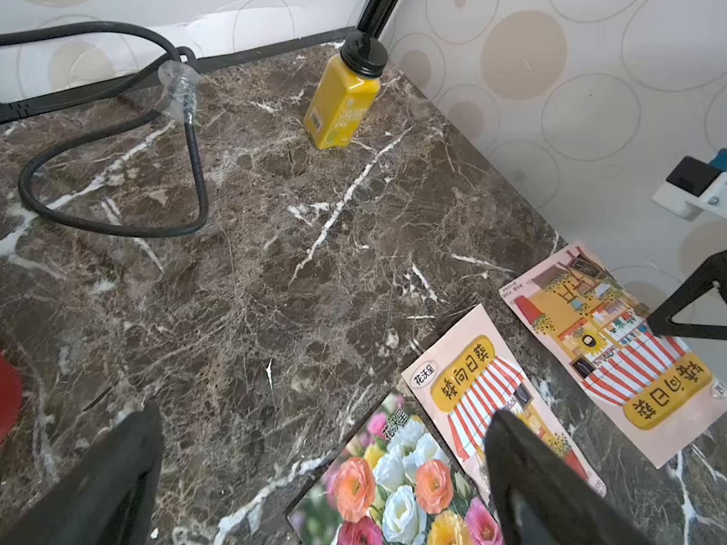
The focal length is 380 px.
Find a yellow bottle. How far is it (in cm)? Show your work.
Position in the image: (347, 89)
Endpoints: (320, 80), (370, 105)
Size in the image = √((370 - 320)² + (105 - 80)²) = 56 px
True size ≈ 5.2 cm
Depth = focal length · true size / size in the image = 380 · 5.2 / 56 = 35.3 cm
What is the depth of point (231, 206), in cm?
33.0
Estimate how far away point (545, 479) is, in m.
0.071
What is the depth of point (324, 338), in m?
0.300
